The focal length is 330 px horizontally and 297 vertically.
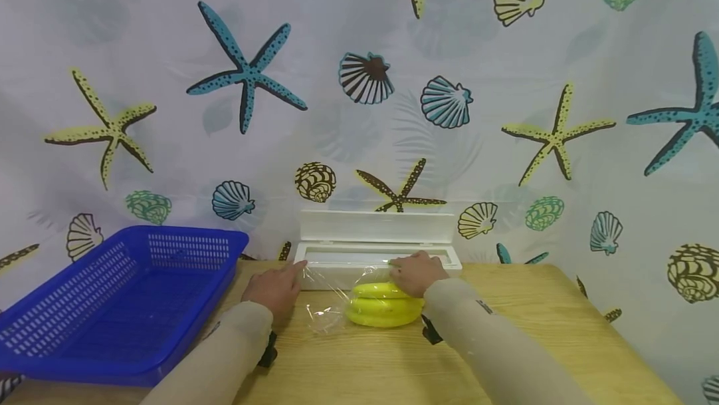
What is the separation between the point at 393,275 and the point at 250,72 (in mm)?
448

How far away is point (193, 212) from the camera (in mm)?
707

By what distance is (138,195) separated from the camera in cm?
68.0

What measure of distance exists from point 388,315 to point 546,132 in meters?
0.482

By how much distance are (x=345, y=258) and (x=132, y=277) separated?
1.423 ft

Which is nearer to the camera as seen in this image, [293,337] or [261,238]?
[293,337]

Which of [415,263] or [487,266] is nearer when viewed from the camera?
[415,263]

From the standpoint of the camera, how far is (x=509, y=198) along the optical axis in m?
0.711

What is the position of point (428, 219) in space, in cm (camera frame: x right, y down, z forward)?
(15.0, 4.0, 71.9)

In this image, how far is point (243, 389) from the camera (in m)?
0.496

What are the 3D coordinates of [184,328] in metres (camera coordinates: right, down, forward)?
(-0.244, 0.194, 0.471)

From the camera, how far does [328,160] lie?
2.150 ft

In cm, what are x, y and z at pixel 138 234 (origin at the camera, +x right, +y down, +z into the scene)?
(-45.2, 7.3, 70.0)

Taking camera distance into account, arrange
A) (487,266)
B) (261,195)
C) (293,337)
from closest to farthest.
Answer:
(293,337), (261,195), (487,266)

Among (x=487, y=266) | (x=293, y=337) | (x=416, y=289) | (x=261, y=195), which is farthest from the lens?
(x=487, y=266)

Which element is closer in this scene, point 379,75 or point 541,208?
point 379,75

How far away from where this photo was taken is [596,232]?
643 millimetres

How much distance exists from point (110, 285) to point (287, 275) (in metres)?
0.356

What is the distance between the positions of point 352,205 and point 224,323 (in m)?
0.343

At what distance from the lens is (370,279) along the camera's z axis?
62.4 centimetres

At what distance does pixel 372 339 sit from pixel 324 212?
290 millimetres

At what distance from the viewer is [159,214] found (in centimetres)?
71.4

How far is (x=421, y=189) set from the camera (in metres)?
0.688
